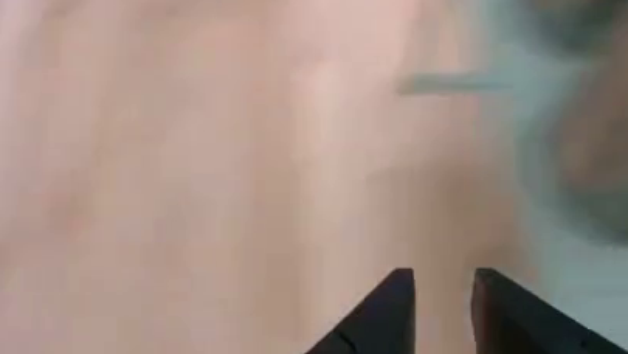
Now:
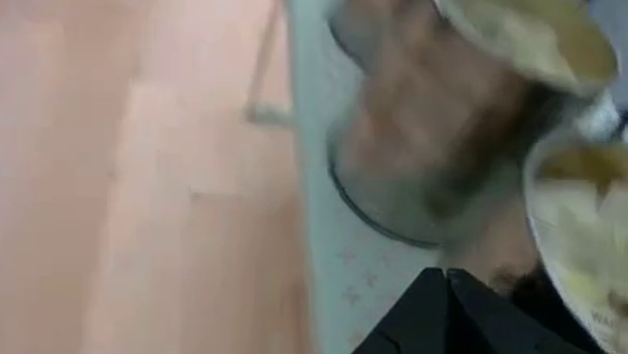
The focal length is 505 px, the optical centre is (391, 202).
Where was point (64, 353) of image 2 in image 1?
[300, 323]
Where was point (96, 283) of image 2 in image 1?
[311, 262]
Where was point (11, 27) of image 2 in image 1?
[195, 29]
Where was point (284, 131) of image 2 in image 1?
[441, 97]
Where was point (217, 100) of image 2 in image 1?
[376, 74]
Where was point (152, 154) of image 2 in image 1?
[332, 137]
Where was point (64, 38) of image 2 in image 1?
[237, 32]
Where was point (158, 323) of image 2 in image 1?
hidden
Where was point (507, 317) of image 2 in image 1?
on the gripper
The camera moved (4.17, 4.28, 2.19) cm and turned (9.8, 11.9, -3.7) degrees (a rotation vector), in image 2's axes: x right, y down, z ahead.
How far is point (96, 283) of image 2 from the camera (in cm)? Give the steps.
Match in image 1: (311, 262)
Lens distortion: small
Corrected for the turn = (311, 262) rotated by (-9.8, -11.9, 3.7) degrees = (186, 349)
Parallax in x = 186 − 96 = 90 px
Pixels from centre = 186 − 391 = -205 px
Depth = (focal length × move right − pixels from centre × move ahead) / parallax = (505 × 4.17 − (-205) × 2.19) / 90 = (2105.85 − (-448.95)) / 90 = 2554.8 / 90 = 28.4 cm
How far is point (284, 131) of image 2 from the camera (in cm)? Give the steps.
Match in image 1: (441, 97)
Lens distortion: small
Corrected for the turn = (441, 97) rotated by (-9.8, -11.9, 3.7) degrees = (339, 185)
Parallax in x = 339 − 284 = 55 px
Pixels from centre = 339 − 391 = -52 px
Depth = (focal length × move right − pixels from centre × move ahead) / parallax = (505 × 4.17 − (-52) × 2.19) / 55 = (2105.85 − (-113.88)) / 55 = 2219.73 / 55 = 40.4 cm
